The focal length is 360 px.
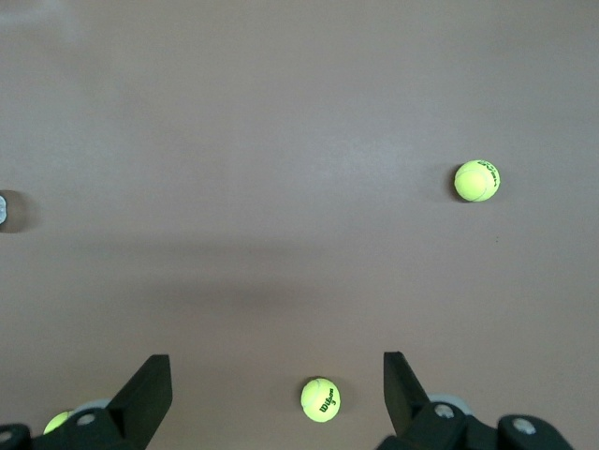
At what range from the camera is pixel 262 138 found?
620 mm

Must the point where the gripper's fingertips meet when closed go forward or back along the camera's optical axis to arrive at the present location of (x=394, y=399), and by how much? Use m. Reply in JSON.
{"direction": "back", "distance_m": 0.028}

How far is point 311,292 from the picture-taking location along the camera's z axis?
2.113 feet

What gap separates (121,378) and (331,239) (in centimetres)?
47.0

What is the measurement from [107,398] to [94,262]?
25.9cm

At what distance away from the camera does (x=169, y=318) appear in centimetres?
65.7

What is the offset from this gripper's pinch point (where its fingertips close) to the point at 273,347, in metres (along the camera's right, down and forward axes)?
(-0.040, 0.159, 0.492)

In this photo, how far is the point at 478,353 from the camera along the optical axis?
2.115 ft

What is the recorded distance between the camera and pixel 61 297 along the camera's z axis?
66.0 cm

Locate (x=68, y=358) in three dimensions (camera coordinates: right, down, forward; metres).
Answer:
(-0.435, 0.247, 0.670)

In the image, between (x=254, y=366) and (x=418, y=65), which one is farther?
(x=254, y=366)

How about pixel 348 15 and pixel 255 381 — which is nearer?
pixel 348 15

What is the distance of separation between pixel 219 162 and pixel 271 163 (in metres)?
0.091

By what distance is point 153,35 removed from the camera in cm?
60.9

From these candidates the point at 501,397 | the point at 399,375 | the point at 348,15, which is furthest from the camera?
the point at 501,397

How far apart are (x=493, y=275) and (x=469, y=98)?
1.000ft

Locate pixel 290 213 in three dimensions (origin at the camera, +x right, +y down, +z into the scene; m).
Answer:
(-0.019, -0.023, 0.631)

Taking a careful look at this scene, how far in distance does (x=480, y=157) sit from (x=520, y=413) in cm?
46.9

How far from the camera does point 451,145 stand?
2.004 feet

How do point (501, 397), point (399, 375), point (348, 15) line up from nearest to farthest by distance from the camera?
point (399, 375) < point (348, 15) < point (501, 397)

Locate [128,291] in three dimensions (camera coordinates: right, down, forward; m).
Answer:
(-0.314, 0.117, 0.654)

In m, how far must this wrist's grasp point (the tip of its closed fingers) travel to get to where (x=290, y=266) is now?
0.477

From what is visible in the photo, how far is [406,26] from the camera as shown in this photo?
0.595m

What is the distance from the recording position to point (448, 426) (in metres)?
0.097

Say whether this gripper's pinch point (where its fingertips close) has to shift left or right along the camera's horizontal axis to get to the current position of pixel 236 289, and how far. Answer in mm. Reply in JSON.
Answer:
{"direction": "left", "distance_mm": 106}

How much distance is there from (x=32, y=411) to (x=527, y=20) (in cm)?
112.2
